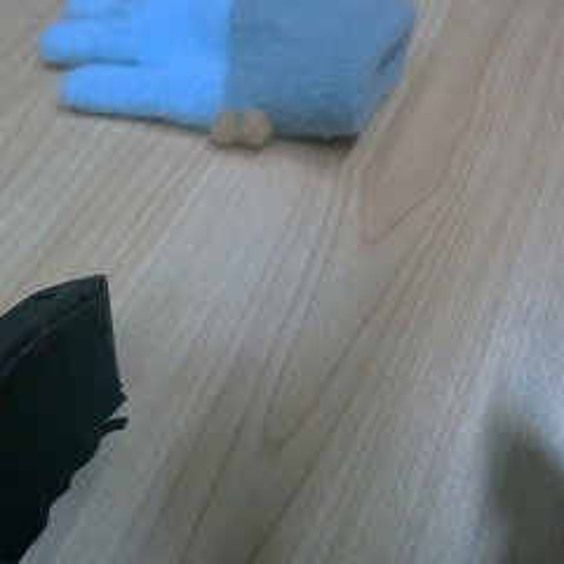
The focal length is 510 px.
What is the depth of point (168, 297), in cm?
13.1
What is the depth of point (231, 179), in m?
0.151
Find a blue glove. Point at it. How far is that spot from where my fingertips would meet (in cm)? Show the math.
Where the fingertips would meet: at (353, 316), depth ≈ 11.4 cm
Blue glove: at (243, 69), depth ≈ 15.8 cm
Forward = object depth - fingertip depth = 15.8 - 11.4 = 4.4 cm
Right of the fingertips ≈ -3.0 cm
Down from the fingertips ≈ -7.4 cm
Distance = sqrt(forward^2 + right^2 + down^2) = sqrt(4.4^2 + (-3.0)^2 + (-7.4)^2) = 9.1 cm
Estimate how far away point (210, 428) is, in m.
0.113
